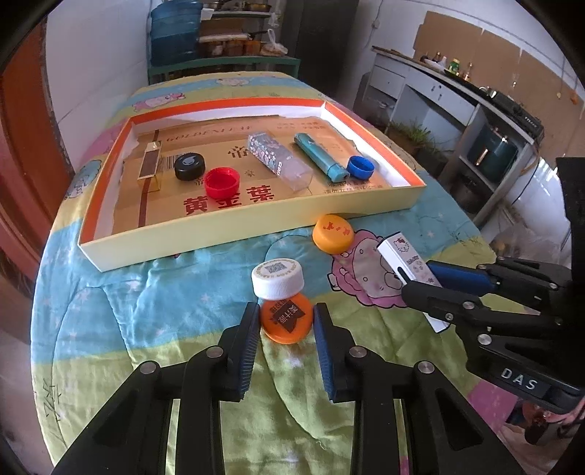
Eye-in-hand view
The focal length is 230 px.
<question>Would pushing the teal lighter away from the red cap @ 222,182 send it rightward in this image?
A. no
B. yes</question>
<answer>B</answer>
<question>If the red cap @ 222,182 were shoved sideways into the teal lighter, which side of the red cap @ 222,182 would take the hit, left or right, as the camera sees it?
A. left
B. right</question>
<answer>B</answer>
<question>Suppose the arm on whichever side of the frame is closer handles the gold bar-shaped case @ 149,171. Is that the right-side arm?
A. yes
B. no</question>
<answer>B</answer>
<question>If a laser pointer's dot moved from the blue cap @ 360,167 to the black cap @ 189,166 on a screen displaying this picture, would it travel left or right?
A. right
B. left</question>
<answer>B</answer>
